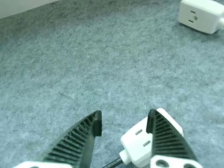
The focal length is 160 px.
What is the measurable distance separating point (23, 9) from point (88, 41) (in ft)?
0.87

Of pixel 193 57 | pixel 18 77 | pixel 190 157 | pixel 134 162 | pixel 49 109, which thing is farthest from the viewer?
pixel 18 77

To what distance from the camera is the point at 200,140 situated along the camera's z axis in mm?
137

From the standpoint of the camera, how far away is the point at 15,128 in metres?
0.22

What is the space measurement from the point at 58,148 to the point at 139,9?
0.24 meters

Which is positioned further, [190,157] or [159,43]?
[159,43]

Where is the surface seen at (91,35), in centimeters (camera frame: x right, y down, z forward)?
(-3.3, -8.0, 26.2)

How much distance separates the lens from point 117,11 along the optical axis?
270mm

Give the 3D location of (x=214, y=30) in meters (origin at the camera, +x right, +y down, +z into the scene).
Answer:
(0.118, -0.062, 0.180)

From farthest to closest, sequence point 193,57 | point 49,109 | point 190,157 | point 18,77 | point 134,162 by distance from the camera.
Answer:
point 18,77 → point 49,109 → point 193,57 → point 134,162 → point 190,157

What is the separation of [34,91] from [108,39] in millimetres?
139

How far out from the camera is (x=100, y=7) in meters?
0.29

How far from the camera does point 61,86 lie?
23.0 cm

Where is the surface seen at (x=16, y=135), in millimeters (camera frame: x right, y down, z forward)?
(-127, 69, 216)

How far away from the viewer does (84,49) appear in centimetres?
25.1

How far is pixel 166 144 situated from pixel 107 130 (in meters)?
0.09

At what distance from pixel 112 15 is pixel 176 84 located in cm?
16.8

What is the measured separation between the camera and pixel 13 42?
346mm

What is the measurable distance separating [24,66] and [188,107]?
0.27m

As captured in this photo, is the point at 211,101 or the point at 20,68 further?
the point at 20,68

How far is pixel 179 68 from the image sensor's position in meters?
0.18

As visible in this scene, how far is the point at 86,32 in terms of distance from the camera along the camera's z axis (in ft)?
0.89
